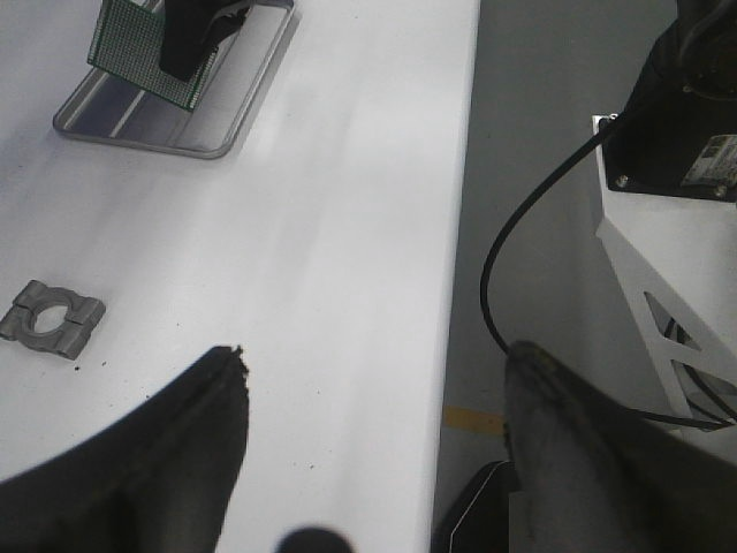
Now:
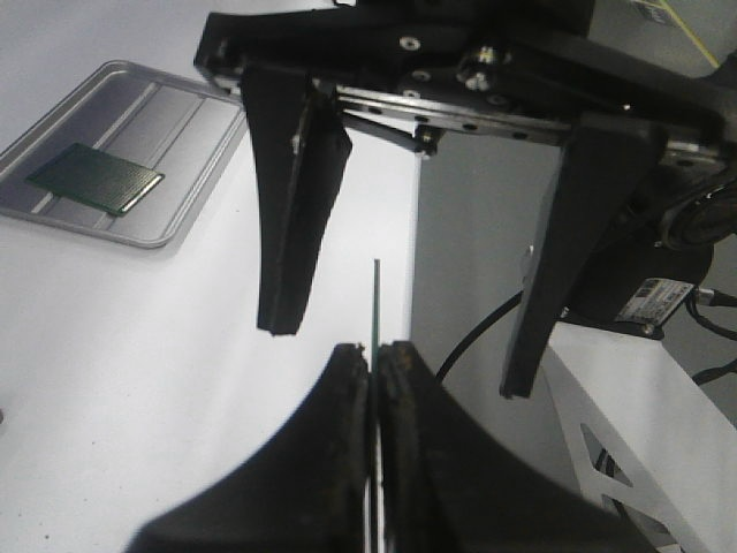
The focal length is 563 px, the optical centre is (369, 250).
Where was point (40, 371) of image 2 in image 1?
[131, 272]
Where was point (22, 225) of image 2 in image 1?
[102, 149]
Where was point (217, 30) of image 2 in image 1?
moved
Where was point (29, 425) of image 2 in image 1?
[126, 315]
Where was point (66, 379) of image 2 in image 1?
[152, 277]
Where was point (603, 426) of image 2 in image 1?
[667, 293]
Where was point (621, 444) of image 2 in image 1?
[686, 309]
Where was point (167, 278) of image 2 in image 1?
[229, 184]
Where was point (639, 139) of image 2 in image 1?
moved
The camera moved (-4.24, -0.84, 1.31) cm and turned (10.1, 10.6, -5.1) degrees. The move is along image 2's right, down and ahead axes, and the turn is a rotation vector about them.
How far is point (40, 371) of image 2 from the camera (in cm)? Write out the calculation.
Same point in image 1: (131, 272)
Lens distortion: small
Corrected for the turn = (131, 272) rotated by (-10.1, -10.6, 5.1) degrees = (-17, 352)
Disparity in x = -17 − 40 = -57 px
Pixels from centre = -17 − 369 = -386 px
Depth = (focal length × move right − pixels from centre × move ahead) ÷ disparity = (563 × (-4.24) − (-386) × 1.31) ÷ (-57) = (-2387.12 − (-505.66)) ÷ (-57) = -1881.46 ÷ (-57) = 33.0 cm
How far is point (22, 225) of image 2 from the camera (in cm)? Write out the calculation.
Same point in image 1: (102, 149)
Lens distortion: small
Corrected for the turn = (102, 149) rotated by (-10.1, -10.6, 5.1) degrees = (-25, 214)
Disparity in x = -25 − 22 = -47 px
Pixels from centre = -25 − 369 = -394 px
Depth = (focal length × move right − pixels from centre × move ahead) ÷ disparity = (563 × (-4.24) − (-394) × 1.31) ÷ (-47) = (-2387.12 − (-516.14)) ÷ (-47) = -1870.98 ÷ (-47) = 39.8 cm
